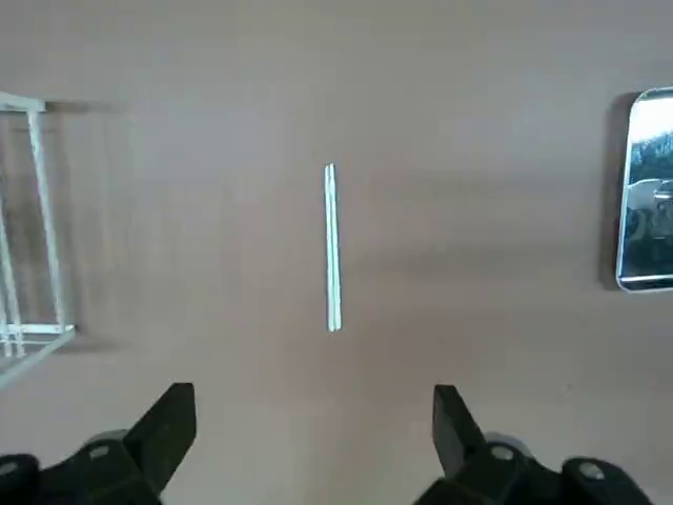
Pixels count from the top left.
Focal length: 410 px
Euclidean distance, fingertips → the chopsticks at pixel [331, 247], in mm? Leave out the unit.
403
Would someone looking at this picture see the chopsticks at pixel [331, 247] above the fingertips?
yes
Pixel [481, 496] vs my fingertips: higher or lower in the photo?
lower
